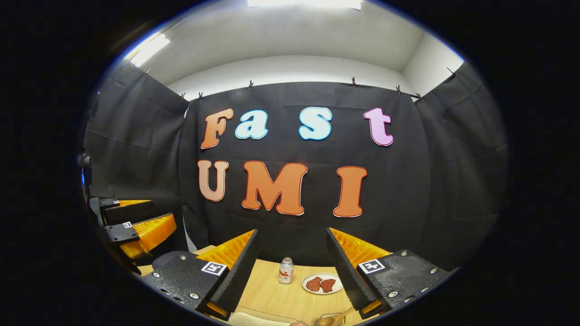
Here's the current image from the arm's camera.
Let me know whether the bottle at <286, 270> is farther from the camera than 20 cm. yes
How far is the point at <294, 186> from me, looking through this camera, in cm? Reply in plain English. From the lens, the point at <294, 186> is about 73.7 cm away.
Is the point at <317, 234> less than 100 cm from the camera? yes
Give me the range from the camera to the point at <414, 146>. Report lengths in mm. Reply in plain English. The point at <414, 146> has a depth from the camera of 658 mm.
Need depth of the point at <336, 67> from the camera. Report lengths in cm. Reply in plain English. The point at <336, 67> lies at roughly 105.4 cm from the camera.
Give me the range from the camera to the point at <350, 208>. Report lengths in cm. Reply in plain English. The estimated depth of the point at <350, 208> from the camera is 67.6 cm.
